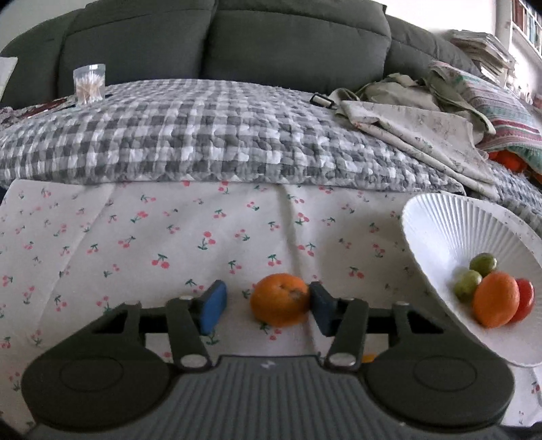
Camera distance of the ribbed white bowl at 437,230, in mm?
The depth is 213 millimeters.
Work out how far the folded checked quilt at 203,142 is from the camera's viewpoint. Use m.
The depth is 0.266 meters.
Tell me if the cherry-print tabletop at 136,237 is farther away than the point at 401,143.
No
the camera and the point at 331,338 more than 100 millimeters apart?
Yes
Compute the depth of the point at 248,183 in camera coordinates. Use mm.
Around 271 millimeters.
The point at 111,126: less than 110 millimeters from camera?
No
